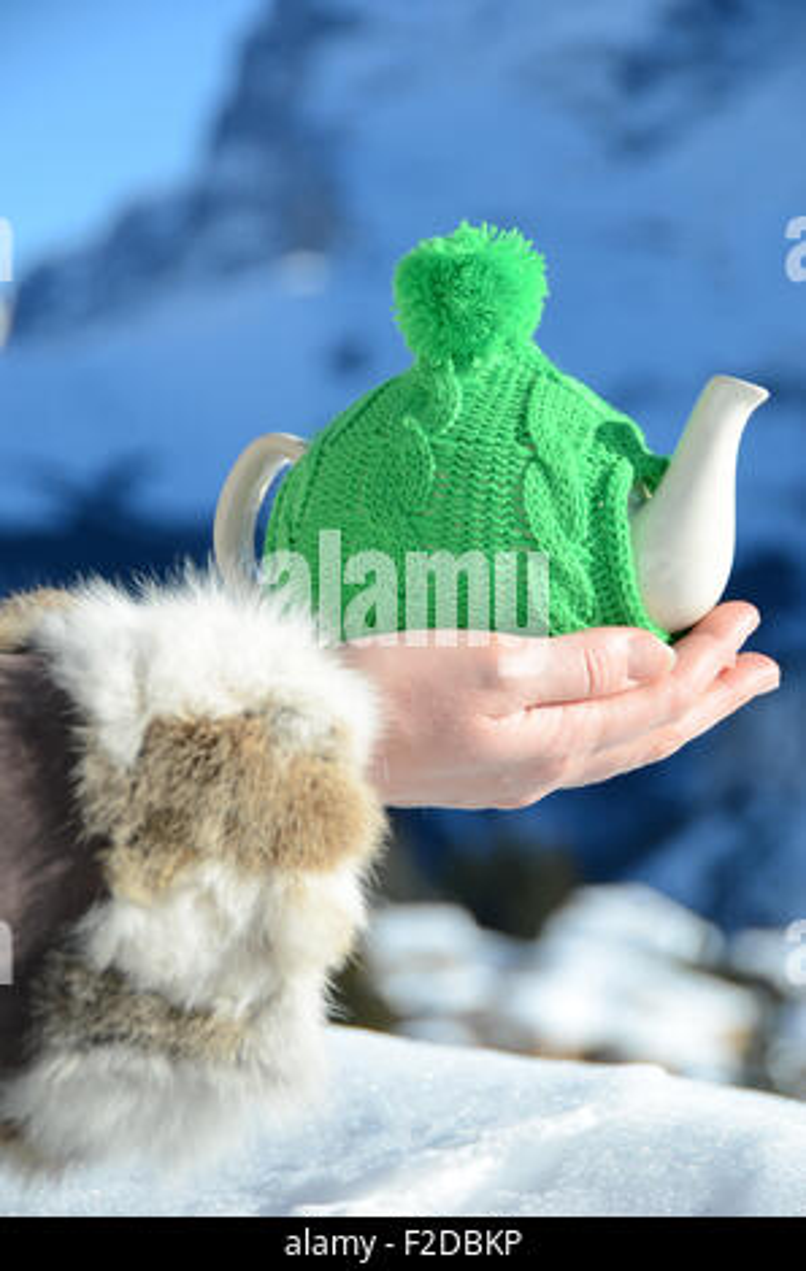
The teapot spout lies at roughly 74.6 cm from the camera.
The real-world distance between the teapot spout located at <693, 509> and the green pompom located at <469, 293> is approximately 12.6 cm.
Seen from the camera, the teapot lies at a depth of 72.5 cm.
